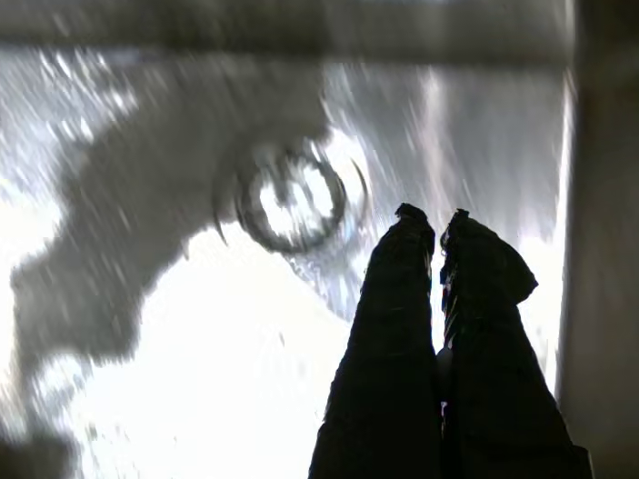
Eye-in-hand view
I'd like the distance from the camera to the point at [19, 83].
412 millimetres
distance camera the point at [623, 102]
403 millimetres
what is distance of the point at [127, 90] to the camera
422 millimetres
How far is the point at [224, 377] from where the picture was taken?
456 millimetres
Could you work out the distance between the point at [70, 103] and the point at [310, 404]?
274 millimetres
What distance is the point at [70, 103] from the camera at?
416 millimetres
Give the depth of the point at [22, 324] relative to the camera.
430 millimetres
